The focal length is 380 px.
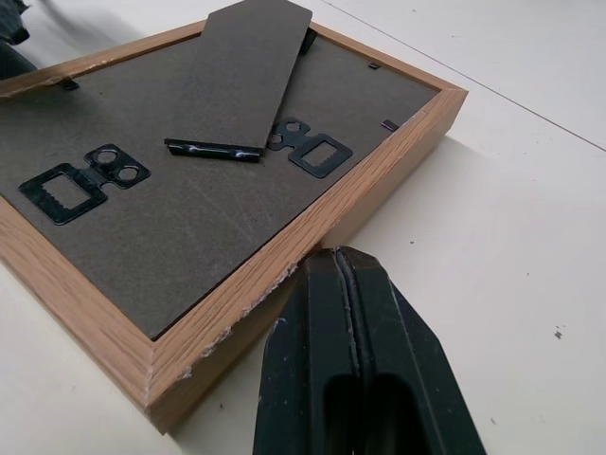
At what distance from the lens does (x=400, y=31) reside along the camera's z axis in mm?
272

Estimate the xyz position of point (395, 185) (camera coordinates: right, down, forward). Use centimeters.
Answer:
(3.5, -1.5, 13.7)

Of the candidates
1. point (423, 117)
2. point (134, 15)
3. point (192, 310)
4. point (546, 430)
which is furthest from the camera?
point (134, 15)

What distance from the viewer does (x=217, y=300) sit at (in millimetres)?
81

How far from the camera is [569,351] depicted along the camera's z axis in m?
0.122

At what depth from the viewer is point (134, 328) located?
0.075 meters

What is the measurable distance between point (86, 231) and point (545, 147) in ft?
0.717

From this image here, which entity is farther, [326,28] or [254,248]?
[326,28]

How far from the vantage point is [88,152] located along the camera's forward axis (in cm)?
11.0

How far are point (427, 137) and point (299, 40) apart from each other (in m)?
0.068

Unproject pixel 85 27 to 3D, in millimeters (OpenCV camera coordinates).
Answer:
(-125, -116, 214)

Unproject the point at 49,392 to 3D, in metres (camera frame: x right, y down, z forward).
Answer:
(-0.063, 0.042, 0.092)

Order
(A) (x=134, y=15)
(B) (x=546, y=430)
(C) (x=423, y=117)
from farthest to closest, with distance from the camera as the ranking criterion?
(A) (x=134, y=15) → (C) (x=423, y=117) → (B) (x=546, y=430)

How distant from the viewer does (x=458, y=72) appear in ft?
0.795

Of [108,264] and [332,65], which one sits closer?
[108,264]

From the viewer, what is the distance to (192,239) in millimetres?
92

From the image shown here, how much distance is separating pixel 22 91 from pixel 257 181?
0.089 meters

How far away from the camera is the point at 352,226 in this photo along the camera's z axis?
119 millimetres

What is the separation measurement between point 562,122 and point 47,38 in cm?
29.8

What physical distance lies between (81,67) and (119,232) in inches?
3.25

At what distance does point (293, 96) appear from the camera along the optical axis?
0.464 feet

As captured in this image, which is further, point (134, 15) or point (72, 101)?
point (134, 15)
